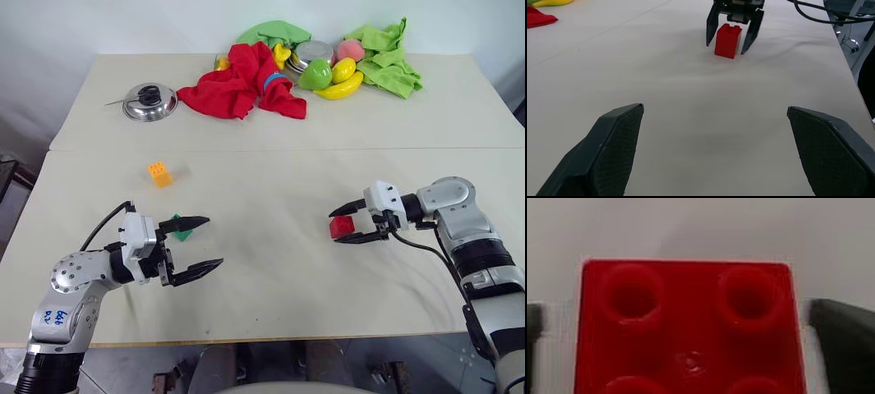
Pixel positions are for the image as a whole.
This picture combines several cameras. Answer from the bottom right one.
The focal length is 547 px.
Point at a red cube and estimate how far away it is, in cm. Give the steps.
Pixel: (693, 372)
Edges: (574, 377), (803, 382)
Apparent span = √((803 - 574)² + (382 - 377)²) = 229 px
True span ≈ 3.6 cm
Distance = focal length × true span / apparent span = 547 × 3.6 / 229 = 8.6 cm
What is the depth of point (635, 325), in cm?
8.7
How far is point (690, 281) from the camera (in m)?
0.09
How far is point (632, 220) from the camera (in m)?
0.14
